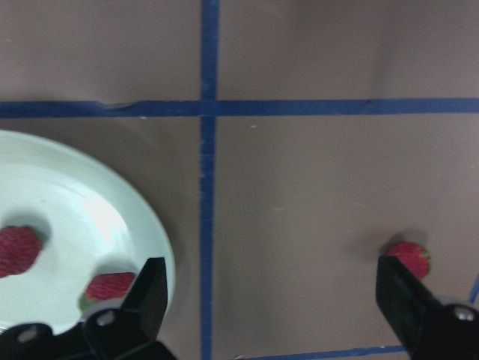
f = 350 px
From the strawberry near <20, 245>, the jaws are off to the right as seen in the photo.
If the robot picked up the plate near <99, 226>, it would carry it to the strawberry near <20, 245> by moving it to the left in the frame.
